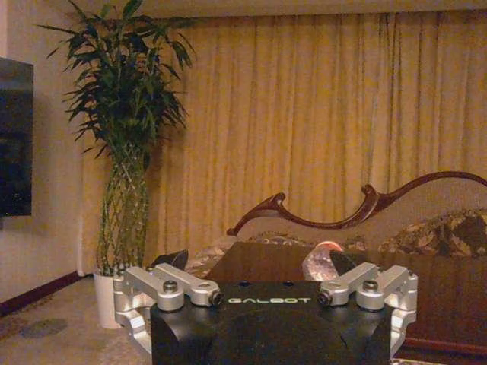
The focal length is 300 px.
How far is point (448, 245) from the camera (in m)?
1.572
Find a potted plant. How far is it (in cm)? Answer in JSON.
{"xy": [124, 94], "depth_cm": 184.9}
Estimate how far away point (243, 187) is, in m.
2.550
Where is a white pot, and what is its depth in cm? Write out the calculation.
Position in the image: (102, 300)
Endpoints: (102, 275), (110, 328)
Size in the image = sqrt((110 - 102)**2 + (328 - 275)**2) = 54 px
Real size ~ 33.2 cm
Distance = focal length * real size / size in the image = 300 * 33.2 / 54 = 184.4 cm
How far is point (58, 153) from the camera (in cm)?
241.3
